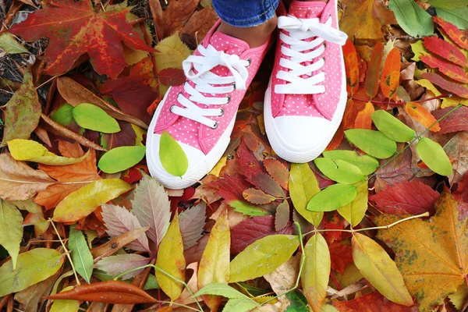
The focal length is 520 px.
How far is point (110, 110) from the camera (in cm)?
71.9
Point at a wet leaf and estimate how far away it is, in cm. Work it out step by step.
Location: (379, 269)
Opposite edges: (352, 235), (408, 305)
Size in the image = √((408 - 352)² + (305 - 235)²) = 90 px
True size ≈ 10.6 cm
Depth = focal length · true size / size in the image = 520 · 10.6 / 90 = 61.2 cm
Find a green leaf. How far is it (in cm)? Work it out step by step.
Location: (263, 257)
Opposite edges: (229, 277), (297, 237)
Size in the image = √((297 - 229)² + (277 - 237)²) = 79 px
True size ≈ 9.5 cm
Depth = focal length · true size / size in the image = 520 · 9.5 / 79 = 62.5 cm
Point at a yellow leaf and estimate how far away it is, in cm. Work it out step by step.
Location: (171, 260)
Opposite edges: (171, 299), (175, 214)
Size in the image = √((175 - 171)² + (299 - 214)²) = 85 px
True size ≈ 10.4 cm
Depth = focal length · true size / size in the image = 520 · 10.4 / 85 = 63.6 cm
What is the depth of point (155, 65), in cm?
74.4
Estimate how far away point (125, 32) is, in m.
0.698
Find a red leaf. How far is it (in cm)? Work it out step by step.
Location: (106, 293)
Opposite edges: (44, 297), (155, 299)
Size in the image = √((155 - 44)² + (299 - 297)²) = 111 px
True size ≈ 13.2 cm
Depth = focal length · true size / size in the image = 520 · 13.2 / 111 = 61.8 cm
